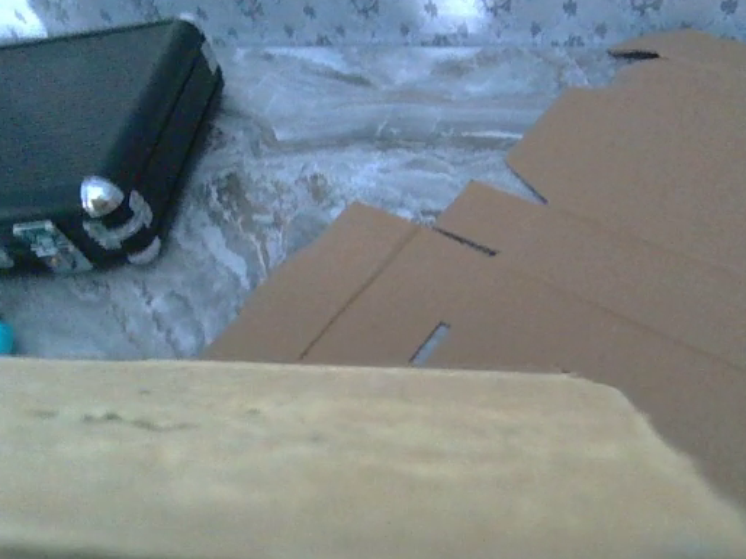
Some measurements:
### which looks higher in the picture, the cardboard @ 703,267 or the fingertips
The cardboard @ 703,267

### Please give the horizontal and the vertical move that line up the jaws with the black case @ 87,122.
Left by 22 centimeters, up by 2 centimeters

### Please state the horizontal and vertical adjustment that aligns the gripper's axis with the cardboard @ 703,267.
Right by 14 centimeters, down by 4 centimeters

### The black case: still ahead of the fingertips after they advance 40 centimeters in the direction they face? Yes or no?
No

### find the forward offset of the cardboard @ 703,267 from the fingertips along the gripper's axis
Approximately 21 centimeters

